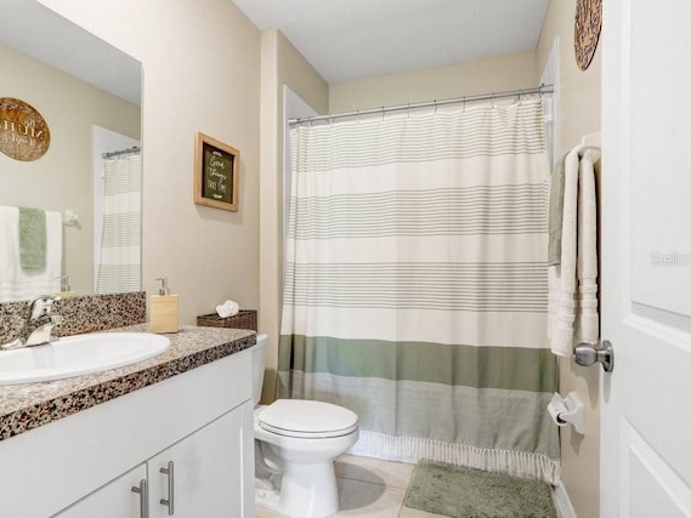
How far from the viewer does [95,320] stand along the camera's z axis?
1.25 meters

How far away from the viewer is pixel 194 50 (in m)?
1.75

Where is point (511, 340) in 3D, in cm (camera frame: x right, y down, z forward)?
(83, 41, 195)

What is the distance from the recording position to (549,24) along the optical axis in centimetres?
208

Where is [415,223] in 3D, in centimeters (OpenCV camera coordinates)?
(38, -19, 208)

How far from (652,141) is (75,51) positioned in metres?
1.58

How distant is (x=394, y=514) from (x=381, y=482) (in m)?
0.25

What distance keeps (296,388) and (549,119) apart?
1.98 meters

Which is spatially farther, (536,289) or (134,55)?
(536,289)

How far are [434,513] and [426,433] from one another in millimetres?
443

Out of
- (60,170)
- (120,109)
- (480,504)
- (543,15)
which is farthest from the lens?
(543,15)

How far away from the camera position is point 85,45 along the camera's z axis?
1260mm

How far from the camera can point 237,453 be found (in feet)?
3.77

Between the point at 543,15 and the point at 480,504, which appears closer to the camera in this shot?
the point at 480,504

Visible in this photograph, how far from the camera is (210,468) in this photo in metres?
1.04

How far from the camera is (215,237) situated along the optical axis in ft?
6.23

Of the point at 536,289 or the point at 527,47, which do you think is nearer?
the point at 536,289

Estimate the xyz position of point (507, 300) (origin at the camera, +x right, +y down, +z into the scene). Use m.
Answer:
(0.81, 0.21, 1.96)

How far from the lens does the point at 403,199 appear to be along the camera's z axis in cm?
210

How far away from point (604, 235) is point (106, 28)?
1.67 m

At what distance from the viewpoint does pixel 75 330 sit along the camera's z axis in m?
1.19

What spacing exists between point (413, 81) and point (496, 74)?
565 mm

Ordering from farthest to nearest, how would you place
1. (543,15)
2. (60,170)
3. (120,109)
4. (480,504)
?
(543,15)
(480,504)
(120,109)
(60,170)
